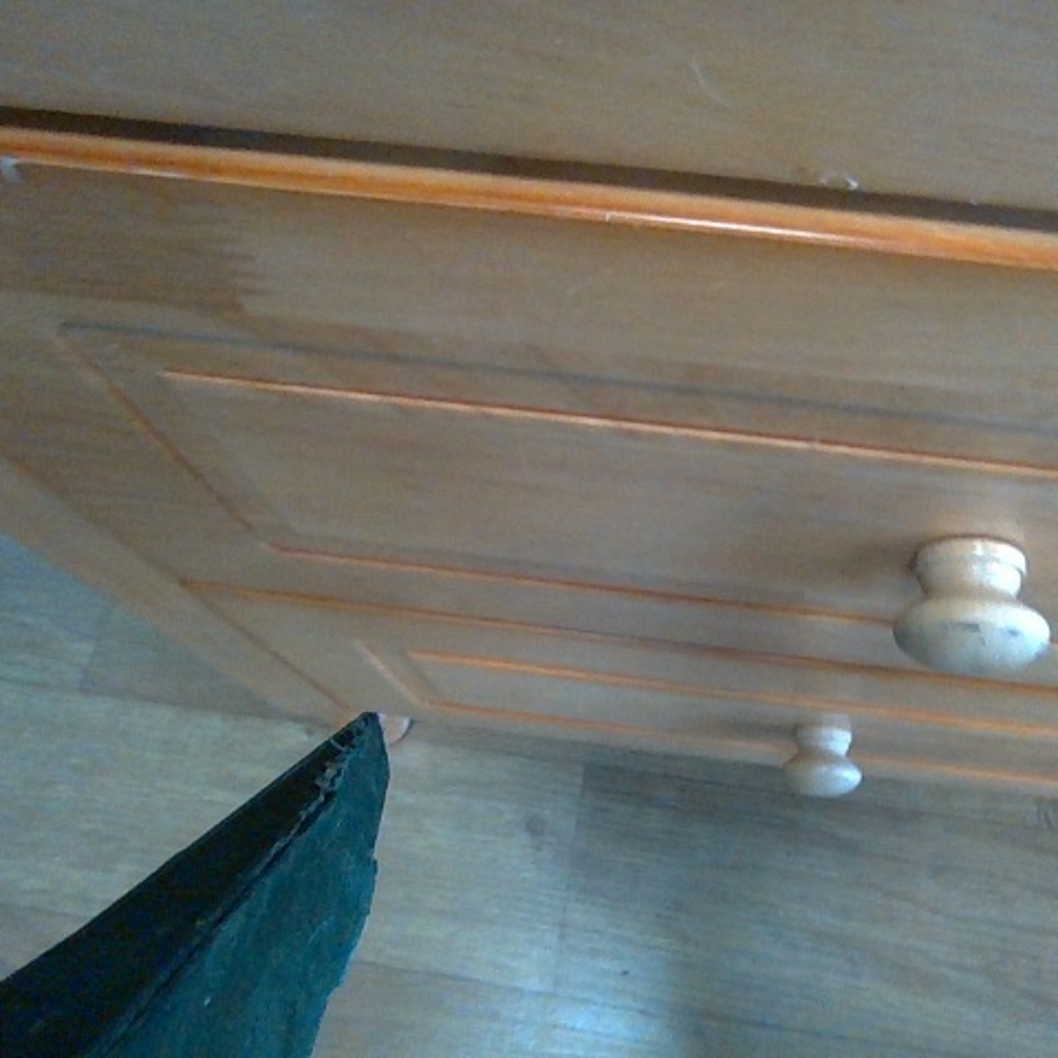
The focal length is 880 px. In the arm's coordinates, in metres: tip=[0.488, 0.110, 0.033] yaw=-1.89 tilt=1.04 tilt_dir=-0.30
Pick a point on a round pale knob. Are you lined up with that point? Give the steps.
Round pale knob: at (970, 627)
Spot straight below the gripper: (678, 963)
Offset right in the picture ~ 0.040 m
Offset up in the picture ~ 0.025 m
Picture right, in the arm's axes = (cos(yaw), sin(yaw)) = (cos(-1.89), sin(-1.89)) = (-0.314, -0.949)
Picture up, in the arm's axes = (-sin(yaw), cos(yaw)) = (0.949, -0.314)
Move = offset right * picture right + offset up * picture up = 0.040 * (-0.314, -0.949) + 0.025 * (0.949, -0.314) = (0.011, -0.046) m
New position = tip + move = (0.488, 0.110) + (0.011, -0.046) = (0.499, 0.064) m
Length of the move = sqrt(0.011**2 + (-0.046)**2) = 0.047 m
Lined up (within 0.02 m)? 0.047 >= 0.02, so no
